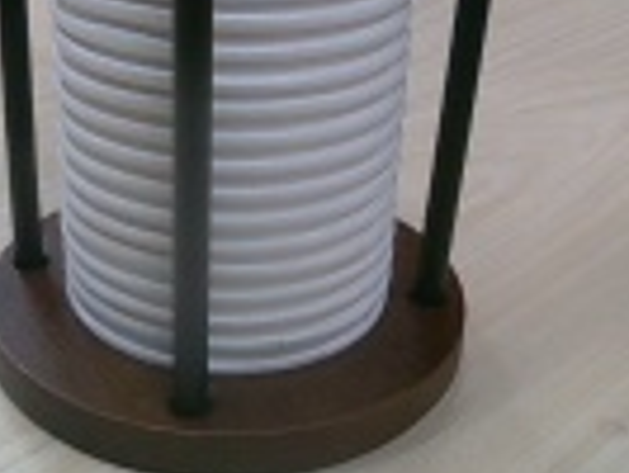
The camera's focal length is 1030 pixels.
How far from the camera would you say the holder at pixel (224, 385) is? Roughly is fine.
Estimated at 202 mm.
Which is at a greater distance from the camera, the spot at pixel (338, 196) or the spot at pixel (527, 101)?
the spot at pixel (527, 101)
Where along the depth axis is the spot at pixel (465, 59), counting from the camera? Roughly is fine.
205 mm.
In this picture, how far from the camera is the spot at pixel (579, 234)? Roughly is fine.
297 mm or so.
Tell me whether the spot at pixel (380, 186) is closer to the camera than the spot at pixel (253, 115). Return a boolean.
false
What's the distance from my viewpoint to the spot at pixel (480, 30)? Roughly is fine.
202 mm, roughly.
